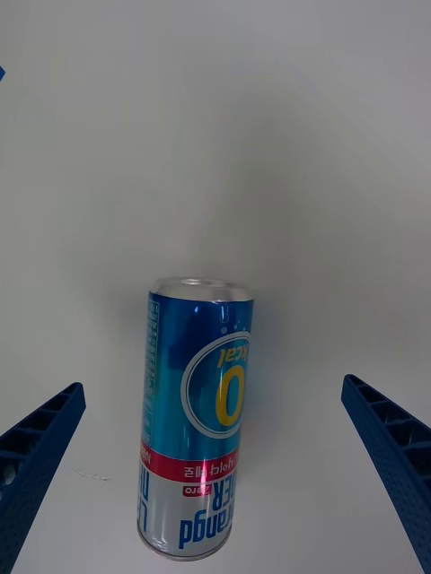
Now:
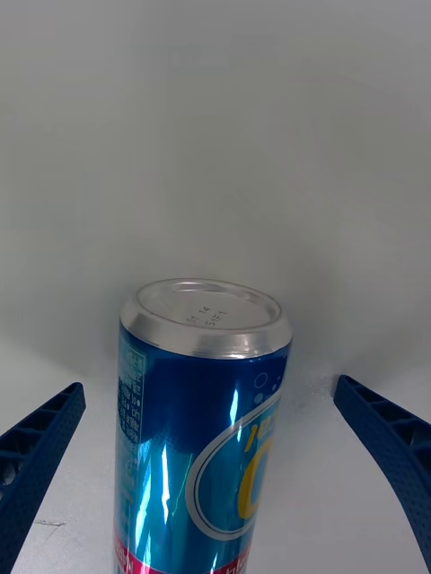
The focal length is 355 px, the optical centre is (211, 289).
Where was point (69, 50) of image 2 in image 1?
[132, 152]
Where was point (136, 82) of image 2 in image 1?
[167, 165]
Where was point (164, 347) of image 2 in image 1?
[169, 296]
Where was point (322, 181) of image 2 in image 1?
[276, 213]
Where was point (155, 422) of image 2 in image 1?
[164, 344]
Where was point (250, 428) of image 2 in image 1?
[220, 351]
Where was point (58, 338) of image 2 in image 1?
[115, 325]
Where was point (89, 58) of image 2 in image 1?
[142, 155]
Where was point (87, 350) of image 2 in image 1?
[133, 333]
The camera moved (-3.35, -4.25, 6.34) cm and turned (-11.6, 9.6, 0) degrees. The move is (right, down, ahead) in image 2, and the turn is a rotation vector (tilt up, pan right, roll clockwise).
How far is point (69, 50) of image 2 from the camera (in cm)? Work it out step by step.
Same point in image 1: (132, 152)
Lens distortion: too large to triangulate
Estimated depth ≈ 11.8 cm
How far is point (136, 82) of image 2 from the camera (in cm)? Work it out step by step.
Same point in image 1: (167, 165)
Lens distortion: small
Corrected for the turn = (167, 165) rotated by (11.6, -9.6, 0) degrees = (97, 70)
Shift in x = 97 − 136 = -39 px
Pixels from centre = 97 − 211 = -114 px
Depth = (focal length × move right − pixels from centre × move ahead) ÷ shift = (355 × (-3.35) − (-114) × 6.34) ÷ (-39) = (-1189.25 − (-722.76)) ÷ (-39) = -466.49 ÷ (-39) = 12.0 cm
